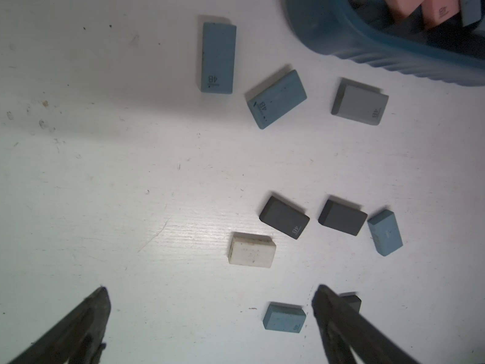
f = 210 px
Along the image's horizontal, which way should someone push the white eraser at (251, 252) to move it toward the light blue eraser at (384, 227), right or left?

right

Viewing this image upside down (turned, not mirrored), which side of the white eraser at (251, 252) is the light blue eraser at (384, 227) on, right or left?

left

To keep clear of the black eraser at (280, 215), should the operator jog the gripper to the left or right, as seen in the camera image?

left

